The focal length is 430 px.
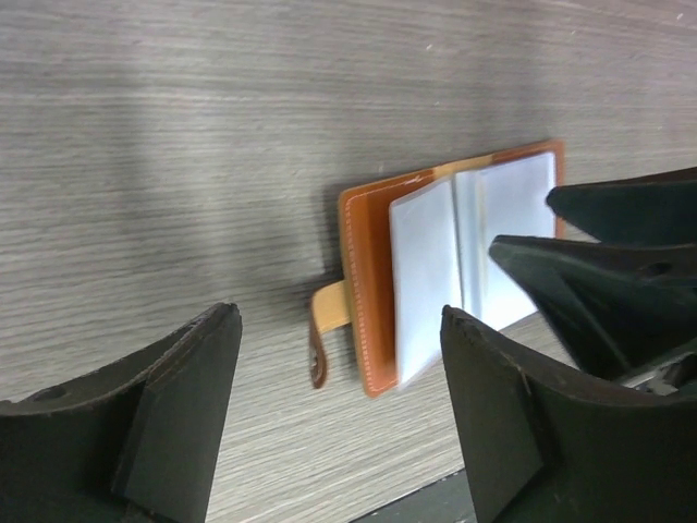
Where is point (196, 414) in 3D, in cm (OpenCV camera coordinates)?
(-3.8, 3.8, 10.6)

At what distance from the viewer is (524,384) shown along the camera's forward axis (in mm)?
83

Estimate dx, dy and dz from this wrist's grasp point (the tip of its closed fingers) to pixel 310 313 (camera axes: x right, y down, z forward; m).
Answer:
(-0.014, 0.004, 0.044)

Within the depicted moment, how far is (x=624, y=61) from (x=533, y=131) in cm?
9.3

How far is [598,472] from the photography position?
0.060m

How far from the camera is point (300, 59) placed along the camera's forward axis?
6.81 inches

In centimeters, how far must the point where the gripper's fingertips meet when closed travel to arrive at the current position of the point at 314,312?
4.4

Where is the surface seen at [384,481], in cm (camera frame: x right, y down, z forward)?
(2.1, 12.6, 24.7)

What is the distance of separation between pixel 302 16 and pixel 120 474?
0.551ft

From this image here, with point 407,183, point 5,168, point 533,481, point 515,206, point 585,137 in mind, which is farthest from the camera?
point 585,137

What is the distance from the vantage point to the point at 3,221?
13.8 centimetres

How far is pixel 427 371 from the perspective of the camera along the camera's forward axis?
0.245m

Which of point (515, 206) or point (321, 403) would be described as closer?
point (321, 403)

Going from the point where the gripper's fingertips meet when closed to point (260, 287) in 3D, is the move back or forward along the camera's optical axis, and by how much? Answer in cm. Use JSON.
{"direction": "forward", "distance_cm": 3.6}

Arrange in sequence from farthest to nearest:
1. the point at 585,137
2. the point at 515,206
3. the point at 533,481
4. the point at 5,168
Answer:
the point at 585,137 > the point at 515,206 > the point at 5,168 > the point at 533,481

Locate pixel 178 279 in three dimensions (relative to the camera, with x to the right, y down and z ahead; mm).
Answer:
(-67, 6, 168)

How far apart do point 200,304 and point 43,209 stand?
0.063 m

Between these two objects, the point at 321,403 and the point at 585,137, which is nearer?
the point at 321,403

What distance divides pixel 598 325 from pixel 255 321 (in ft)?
0.470

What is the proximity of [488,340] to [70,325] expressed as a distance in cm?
14.3

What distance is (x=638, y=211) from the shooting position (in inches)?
7.79

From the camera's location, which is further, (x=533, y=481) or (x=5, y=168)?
(x=5, y=168)

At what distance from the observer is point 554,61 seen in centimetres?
24.2

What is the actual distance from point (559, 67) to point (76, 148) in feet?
0.814

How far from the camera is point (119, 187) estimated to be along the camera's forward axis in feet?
0.497

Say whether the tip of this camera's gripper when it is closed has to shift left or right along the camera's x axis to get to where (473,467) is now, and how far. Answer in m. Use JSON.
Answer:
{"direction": "right", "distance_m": 0.038}

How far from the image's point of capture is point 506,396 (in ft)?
0.299
